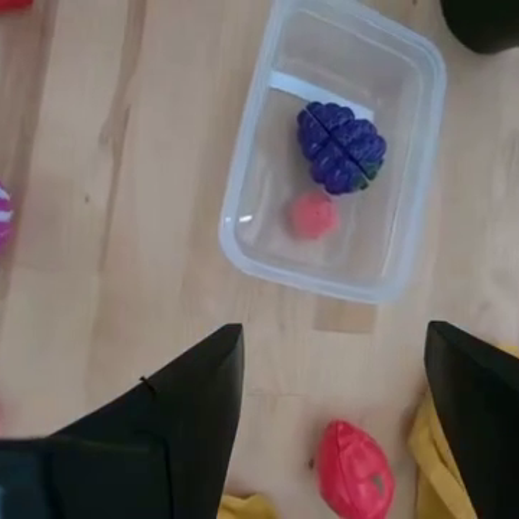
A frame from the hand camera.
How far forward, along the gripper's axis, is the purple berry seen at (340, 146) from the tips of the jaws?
About 19.7 cm.
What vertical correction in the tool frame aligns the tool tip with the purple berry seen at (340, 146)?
Up by 2.1 cm.
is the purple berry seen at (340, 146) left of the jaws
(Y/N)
N.
